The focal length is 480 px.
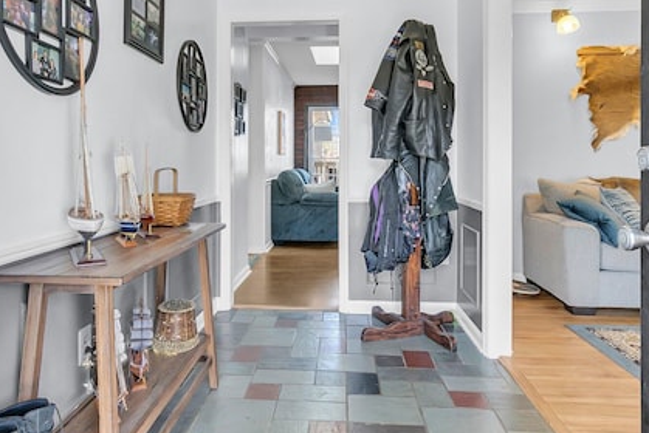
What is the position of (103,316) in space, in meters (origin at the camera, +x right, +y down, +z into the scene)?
(-0.57, 0.25, 1.25)

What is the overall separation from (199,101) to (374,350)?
1.77 meters

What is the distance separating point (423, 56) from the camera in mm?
2707

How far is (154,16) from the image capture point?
7.10ft

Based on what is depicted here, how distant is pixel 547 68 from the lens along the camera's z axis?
4.04 m

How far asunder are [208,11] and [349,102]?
112cm

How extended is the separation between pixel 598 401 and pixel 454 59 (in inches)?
84.0

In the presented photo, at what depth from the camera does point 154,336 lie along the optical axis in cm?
199

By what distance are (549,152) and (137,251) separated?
362 centimetres

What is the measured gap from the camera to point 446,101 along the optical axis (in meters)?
2.79

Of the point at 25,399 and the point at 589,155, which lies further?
the point at 589,155

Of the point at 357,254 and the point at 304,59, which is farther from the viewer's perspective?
the point at 304,59

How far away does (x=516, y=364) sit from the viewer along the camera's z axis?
8.44ft

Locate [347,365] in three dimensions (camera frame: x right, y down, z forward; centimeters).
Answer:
(11, 75, 252)

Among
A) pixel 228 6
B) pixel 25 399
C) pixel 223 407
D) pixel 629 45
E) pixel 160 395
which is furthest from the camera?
pixel 629 45

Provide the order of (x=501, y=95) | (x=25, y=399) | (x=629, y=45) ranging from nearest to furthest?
(x=25, y=399) → (x=501, y=95) → (x=629, y=45)

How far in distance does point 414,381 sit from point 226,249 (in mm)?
1619

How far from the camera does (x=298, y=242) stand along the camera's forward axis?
622 cm

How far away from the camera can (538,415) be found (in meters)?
2.07

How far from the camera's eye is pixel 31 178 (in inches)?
53.3

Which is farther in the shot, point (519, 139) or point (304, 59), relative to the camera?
point (304, 59)

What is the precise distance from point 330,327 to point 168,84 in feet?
5.72

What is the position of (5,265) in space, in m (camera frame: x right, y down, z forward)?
(-0.84, 0.13, 1.25)
